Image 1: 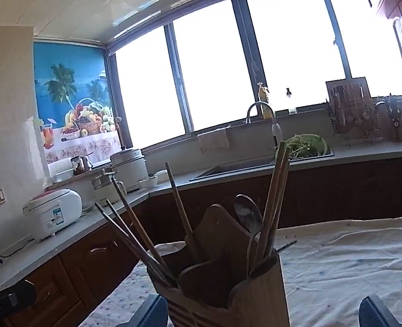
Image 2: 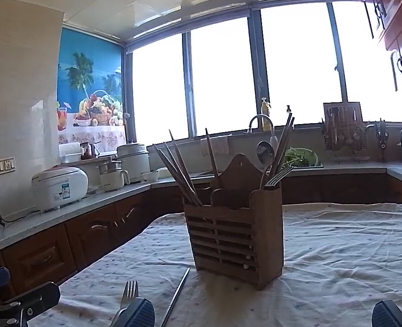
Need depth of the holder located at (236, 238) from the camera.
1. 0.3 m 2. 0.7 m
1
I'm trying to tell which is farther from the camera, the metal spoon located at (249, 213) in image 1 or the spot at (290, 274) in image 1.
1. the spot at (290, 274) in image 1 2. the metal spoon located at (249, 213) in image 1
1
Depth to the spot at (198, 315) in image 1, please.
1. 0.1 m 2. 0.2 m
2
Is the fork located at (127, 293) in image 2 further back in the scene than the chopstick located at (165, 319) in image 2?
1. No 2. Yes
2
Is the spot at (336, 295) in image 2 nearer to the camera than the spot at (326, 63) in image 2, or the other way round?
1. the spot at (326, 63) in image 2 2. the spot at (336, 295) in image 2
2
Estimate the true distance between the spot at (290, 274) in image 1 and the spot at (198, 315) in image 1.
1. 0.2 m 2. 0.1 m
1
